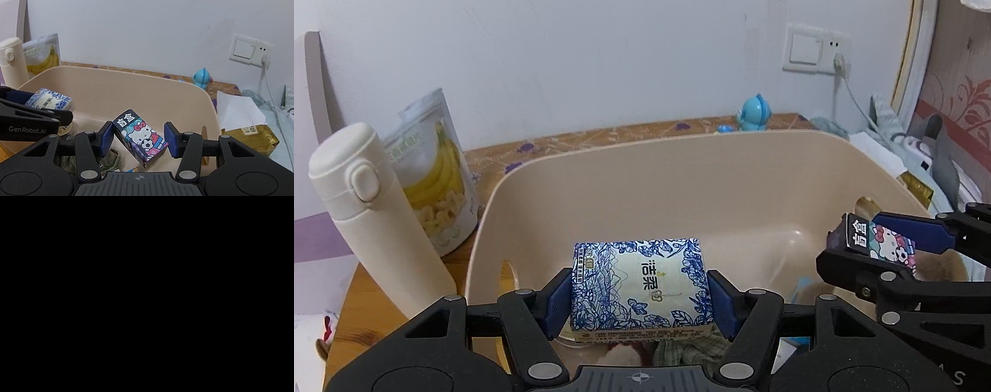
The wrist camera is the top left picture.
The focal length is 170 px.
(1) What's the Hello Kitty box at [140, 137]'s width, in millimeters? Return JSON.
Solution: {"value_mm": 26}
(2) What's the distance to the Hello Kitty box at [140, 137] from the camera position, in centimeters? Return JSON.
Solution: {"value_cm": 12.3}
